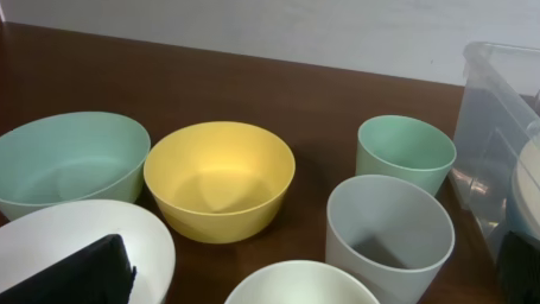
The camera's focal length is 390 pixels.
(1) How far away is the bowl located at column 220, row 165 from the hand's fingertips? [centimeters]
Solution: 29 centimeters
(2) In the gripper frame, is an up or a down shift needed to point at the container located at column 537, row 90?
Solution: Down
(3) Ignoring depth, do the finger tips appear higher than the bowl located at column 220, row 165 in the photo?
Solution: No
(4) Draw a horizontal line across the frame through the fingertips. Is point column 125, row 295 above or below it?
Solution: Below
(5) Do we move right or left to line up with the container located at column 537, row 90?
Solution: Right
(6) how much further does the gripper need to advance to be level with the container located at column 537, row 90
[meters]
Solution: 0.29 meters
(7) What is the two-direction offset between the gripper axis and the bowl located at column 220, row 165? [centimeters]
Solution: Left 9 centimeters and down 13 centimeters
